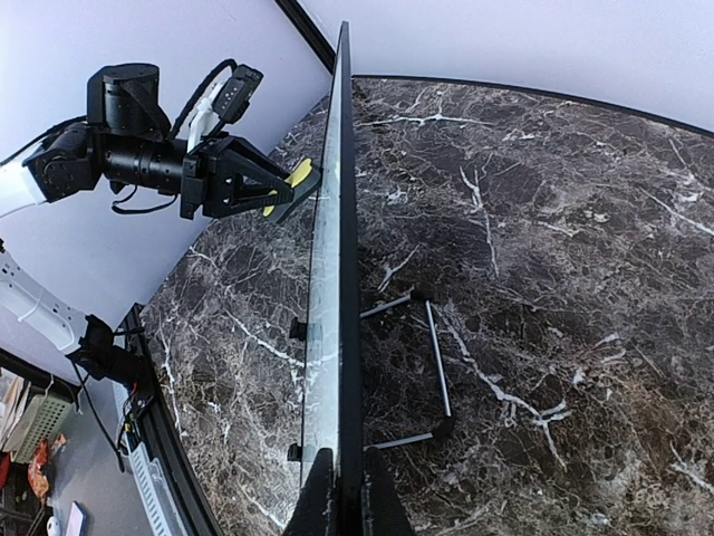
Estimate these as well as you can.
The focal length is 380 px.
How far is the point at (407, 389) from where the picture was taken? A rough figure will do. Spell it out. three hundred fifty-one millimetres
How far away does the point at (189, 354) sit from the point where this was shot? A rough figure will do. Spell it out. five hundred sixty-six millimetres
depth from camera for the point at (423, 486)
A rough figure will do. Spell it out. two hundred ninety millimetres
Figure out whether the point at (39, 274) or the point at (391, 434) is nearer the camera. the point at (391, 434)
